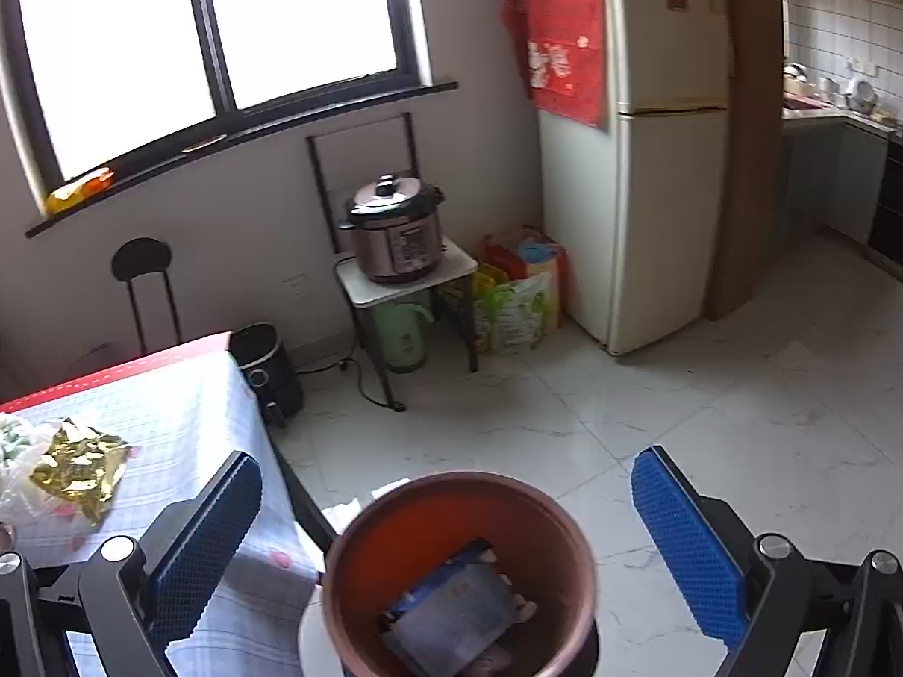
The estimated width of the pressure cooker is 28.9 cm.
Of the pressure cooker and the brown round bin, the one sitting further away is the pressure cooker.
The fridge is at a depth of 118.7 cm.
